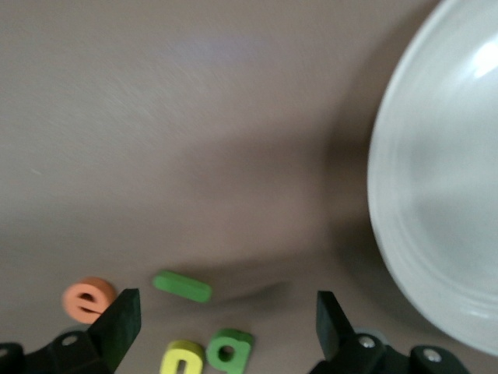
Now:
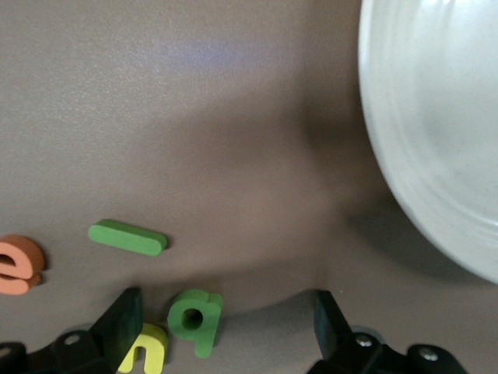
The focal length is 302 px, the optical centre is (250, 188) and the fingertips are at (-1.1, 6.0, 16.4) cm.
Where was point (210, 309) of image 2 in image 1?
[241, 347]
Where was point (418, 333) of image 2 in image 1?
out of view
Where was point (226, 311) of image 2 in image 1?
[255, 349]
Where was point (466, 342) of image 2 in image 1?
out of view
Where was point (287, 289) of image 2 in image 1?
[304, 333]
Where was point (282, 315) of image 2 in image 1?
[298, 355]
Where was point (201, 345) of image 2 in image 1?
out of view
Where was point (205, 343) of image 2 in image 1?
[235, 373]
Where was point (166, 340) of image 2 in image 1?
[203, 362]
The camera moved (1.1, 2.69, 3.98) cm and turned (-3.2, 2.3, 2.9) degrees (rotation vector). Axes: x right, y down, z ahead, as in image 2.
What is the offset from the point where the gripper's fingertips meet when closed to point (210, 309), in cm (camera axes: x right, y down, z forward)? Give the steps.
Same point in image 1: (241, 347)
Lens distortion: small
Corrected for the turn = (241, 347) rotated by (3.2, -2.3, -2.9) degrees = (237, 327)
Disparity in x = 237 - 210 = 27 px
Pixels from centre = 237 - 250 = -13 px
Depth = (focal length × move right - pixels from centre × move ahead) / disparity = (302 × 1.1 - (-13) × 3.98) / 27 = (332.2 - (-51.74)) / 27 = 383.94 / 27 = 14.2 cm
Right of the camera = (x - centre x) × depth / focal length = (210 - 250) × 14.2 / 302 = -1.9 cm
Down from the camera = (y - centre y) × depth / focal length = (309 - 188) × 14.2 / 302 = 5.7 cm
Offset = (right, down, depth) - fingertips = (-1.9, 5.7, 14.2) - (-1.1, 6.0, 16.4) = (-0.8, -0.3, -2.2) cm
Is that point where the fingertips would close? yes
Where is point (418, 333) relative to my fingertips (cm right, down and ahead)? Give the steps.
Same point in image 1: out of view, so can't triangulate
Depth by eye ≈ 15.3 cm
Right of the camera = (x - centre x) × depth / focal length = (418 - 250) × 15.3 / 302 = 8.5 cm
Down from the camera = (y - centre y) × depth / focal length = (333 - 188) × 15.3 / 302 = 7.3 cm
Offset = (right, down, depth) - fingertips = (8.5, 7.3, 15.3) - (-1.1, 6.0, 16.4) = (9.6, 1.3, -1.1) cm
Is that point where the fingertips would close? no
